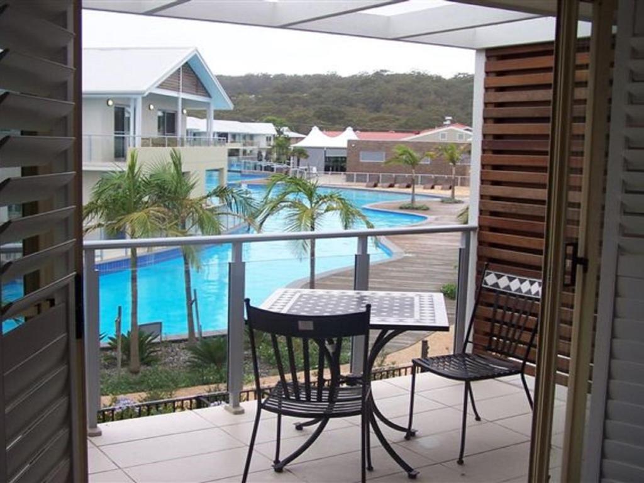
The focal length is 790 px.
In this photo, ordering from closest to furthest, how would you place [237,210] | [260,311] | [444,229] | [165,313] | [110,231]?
[260,311], [165,313], [444,229], [110,231], [237,210]

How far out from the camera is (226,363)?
4.50 meters

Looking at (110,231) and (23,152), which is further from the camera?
(110,231)

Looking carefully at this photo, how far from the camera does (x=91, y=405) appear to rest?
13.5 ft

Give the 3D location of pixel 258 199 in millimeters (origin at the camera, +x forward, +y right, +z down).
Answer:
(12062, -974, -648)

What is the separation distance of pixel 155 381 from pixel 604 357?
256 centimetres

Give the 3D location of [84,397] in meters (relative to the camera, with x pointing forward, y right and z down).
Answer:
(1.83, -0.55, 0.36)

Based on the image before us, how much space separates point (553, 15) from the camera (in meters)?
4.14

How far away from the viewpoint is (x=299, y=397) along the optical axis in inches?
134

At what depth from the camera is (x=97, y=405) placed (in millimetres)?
4133

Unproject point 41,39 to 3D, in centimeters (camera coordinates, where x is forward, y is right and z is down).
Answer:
(148, -53, -38)

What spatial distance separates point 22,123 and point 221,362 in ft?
10.5

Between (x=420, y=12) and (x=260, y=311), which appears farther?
(x=420, y=12)

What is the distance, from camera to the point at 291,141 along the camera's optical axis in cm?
2044

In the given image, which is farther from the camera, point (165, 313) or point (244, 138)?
point (244, 138)

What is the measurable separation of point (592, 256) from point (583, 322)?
24 centimetres

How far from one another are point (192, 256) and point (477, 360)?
165 centimetres

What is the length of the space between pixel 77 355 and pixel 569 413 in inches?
69.3

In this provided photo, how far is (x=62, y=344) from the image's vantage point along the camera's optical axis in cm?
168

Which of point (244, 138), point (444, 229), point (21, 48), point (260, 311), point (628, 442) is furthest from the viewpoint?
point (244, 138)

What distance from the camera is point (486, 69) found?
5.44m

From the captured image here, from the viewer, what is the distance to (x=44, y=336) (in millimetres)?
1585

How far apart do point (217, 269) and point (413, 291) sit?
112 centimetres
